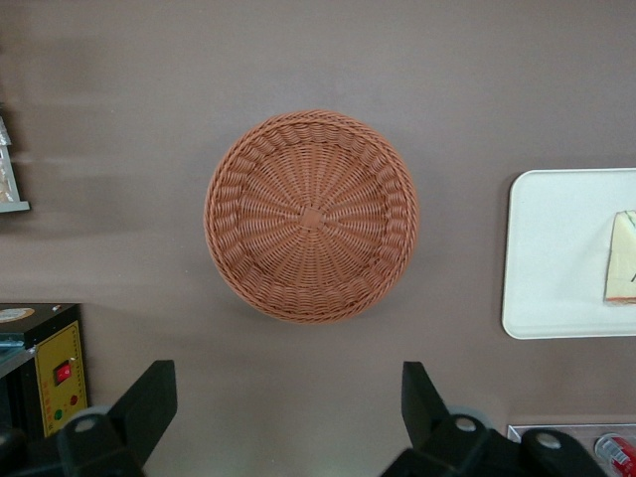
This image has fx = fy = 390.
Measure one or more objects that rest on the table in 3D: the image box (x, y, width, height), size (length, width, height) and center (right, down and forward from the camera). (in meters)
brown wicker basket: [204, 110, 214, 214]; [0.283, 0.283, 0.057]; [-0.010, -0.027, 0.553] m

